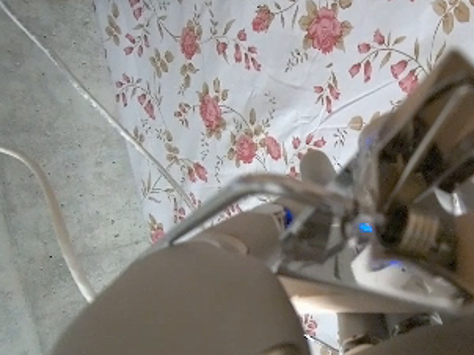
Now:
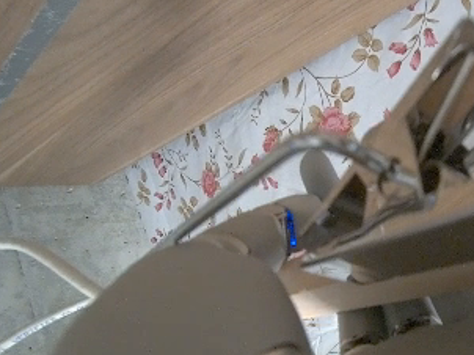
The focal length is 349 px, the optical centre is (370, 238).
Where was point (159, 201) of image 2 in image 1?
[130, 45]
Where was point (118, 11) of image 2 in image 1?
out of view
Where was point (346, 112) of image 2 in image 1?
[340, 18]
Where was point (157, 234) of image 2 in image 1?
[124, 80]
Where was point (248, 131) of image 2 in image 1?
[240, 2]
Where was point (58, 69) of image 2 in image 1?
out of view
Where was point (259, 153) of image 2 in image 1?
[246, 30]
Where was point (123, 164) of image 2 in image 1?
out of view
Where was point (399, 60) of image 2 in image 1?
out of view
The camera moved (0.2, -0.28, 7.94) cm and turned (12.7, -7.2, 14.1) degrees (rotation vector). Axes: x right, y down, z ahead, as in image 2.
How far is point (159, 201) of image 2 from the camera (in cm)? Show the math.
Match in image 1: (130, 45)
Lens distortion: small, but non-square pixels can throw off triangulation
Estimated depth ≈ 75.7 cm
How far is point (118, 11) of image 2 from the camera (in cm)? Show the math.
Match in image 1: out of view, so can't triangulate
Estimated depth ≈ 31.1 cm
